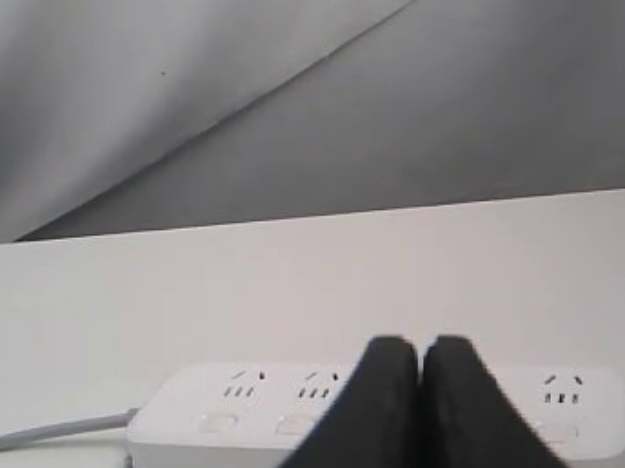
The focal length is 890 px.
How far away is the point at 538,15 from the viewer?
2.817ft

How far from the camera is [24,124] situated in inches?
40.50

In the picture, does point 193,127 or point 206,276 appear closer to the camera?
point 206,276

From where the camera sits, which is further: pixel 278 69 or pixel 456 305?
pixel 278 69

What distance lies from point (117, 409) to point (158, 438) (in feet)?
0.294

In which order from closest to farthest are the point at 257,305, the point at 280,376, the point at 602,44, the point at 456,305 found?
1. the point at 280,376
2. the point at 456,305
3. the point at 257,305
4. the point at 602,44

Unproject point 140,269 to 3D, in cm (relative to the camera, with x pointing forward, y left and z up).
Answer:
(70.7, 13.0, -2.7)

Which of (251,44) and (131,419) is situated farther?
(251,44)

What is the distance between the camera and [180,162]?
40.20 inches

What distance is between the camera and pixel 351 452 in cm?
8.6

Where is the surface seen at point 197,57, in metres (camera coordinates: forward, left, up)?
(0.945, 0.119, 0.185)

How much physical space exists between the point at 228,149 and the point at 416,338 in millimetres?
516

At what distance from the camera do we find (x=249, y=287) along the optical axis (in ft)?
2.102

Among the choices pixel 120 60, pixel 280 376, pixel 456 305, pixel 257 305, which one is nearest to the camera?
pixel 280 376

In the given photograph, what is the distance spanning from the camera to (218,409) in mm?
464

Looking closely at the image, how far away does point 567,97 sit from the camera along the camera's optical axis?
0.892m

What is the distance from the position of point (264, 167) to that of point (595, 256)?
497 mm

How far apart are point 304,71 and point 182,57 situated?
12.7cm

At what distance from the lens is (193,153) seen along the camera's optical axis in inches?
39.86

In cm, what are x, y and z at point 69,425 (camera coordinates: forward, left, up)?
(52.0, 13.2, -10.5)

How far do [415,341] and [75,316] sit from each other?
258 millimetres

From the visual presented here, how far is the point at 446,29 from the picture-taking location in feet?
2.903

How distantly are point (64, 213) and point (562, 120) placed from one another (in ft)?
1.900
